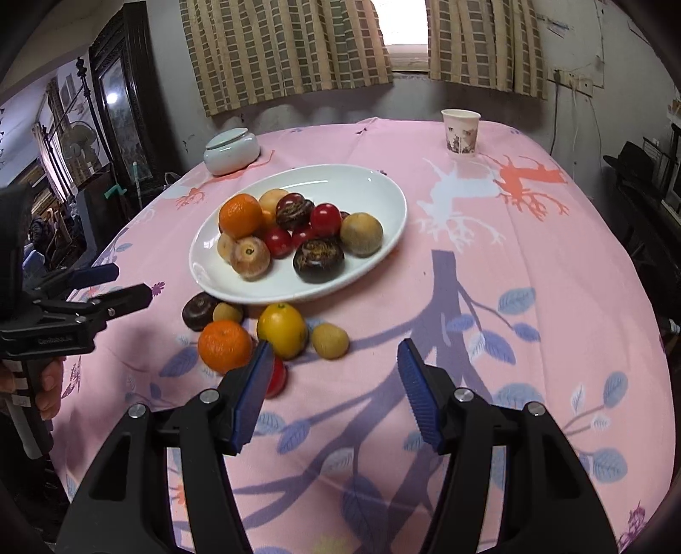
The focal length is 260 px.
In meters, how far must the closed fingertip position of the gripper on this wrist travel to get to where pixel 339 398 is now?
0.062

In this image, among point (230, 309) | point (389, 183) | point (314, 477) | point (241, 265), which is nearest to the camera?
point (314, 477)

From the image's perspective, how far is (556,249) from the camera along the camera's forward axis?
21.0cm

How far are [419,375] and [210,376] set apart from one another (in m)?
0.179

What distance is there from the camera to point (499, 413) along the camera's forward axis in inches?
2.67

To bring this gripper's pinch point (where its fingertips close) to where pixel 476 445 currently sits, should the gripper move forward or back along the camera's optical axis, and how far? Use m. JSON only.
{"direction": "back", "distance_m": 0.077}

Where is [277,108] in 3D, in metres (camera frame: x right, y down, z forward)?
(-0.285, -0.809, 1.035)

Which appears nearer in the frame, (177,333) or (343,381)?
(343,381)

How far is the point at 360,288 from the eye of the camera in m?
0.235

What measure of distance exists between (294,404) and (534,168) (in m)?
0.498

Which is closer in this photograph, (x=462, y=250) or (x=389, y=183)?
(x=462, y=250)

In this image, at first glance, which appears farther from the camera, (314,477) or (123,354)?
(123,354)

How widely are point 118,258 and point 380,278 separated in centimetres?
46.9

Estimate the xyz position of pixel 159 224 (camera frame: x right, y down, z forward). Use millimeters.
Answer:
(-344, -104, 416)

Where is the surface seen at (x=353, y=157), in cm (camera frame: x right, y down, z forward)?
(3.1, -22.2, 44.7)

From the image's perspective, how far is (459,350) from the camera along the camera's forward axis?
6.95 inches

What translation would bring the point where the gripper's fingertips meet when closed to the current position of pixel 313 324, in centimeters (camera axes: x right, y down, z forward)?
(-2.1, 0.2, 8.9)

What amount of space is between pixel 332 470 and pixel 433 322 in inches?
5.27

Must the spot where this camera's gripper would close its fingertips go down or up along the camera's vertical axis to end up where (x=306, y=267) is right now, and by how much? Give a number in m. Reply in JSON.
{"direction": "up", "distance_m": 0.046}

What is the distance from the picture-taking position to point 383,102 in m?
0.912

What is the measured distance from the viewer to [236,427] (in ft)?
0.218

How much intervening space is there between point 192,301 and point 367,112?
42.27 inches

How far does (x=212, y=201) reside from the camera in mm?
433

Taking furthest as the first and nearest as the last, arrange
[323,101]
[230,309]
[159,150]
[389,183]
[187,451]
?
[159,150], [323,101], [389,183], [230,309], [187,451]

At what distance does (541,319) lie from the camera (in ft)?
0.564

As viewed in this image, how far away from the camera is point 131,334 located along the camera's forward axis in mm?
240

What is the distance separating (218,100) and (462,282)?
4.520ft
